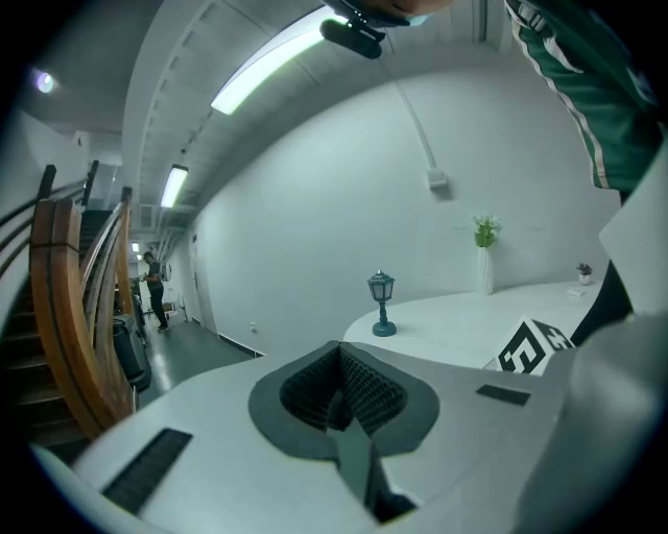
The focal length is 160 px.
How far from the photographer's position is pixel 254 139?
136.1cm

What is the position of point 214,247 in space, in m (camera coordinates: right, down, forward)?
(-1.709, -0.231, 1.879)

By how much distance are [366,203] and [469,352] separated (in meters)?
0.821

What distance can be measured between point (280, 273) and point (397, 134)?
127.2 cm

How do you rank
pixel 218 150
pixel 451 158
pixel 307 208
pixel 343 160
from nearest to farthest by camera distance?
pixel 451 158, pixel 343 160, pixel 307 208, pixel 218 150

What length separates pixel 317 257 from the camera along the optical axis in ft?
3.441

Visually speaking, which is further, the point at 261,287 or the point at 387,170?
the point at 261,287

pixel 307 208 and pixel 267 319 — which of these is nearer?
pixel 307 208

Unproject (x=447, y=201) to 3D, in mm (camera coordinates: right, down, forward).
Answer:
(551, -312, 665)

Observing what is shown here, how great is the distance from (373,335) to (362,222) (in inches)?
24.98

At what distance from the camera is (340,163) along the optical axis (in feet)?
3.014

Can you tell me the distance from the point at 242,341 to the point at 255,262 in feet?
3.667

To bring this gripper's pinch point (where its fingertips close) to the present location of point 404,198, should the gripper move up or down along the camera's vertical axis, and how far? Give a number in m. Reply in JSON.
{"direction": "up", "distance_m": 0.402}

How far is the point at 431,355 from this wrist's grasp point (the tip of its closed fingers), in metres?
0.308

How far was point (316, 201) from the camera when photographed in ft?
3.359

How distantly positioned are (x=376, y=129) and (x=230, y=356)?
8.740 feet

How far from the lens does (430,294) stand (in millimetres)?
738

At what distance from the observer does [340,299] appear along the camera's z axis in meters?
0.991

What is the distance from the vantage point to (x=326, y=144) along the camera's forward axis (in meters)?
0.957

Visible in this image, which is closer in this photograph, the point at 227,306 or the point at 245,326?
the point at 245,326

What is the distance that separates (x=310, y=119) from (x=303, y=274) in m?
1.263

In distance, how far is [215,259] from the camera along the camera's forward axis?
1.876 meters

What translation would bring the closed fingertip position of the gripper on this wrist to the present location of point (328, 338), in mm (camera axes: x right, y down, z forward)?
(-69, 477, 952)

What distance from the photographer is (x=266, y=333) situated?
1415mm

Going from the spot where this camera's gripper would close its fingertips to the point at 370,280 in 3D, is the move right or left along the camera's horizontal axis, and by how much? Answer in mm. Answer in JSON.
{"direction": "right", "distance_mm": 88}

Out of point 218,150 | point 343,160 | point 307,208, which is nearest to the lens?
point 343,160

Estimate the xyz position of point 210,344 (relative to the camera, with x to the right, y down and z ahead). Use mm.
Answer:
(-1915, 1223, 1858)
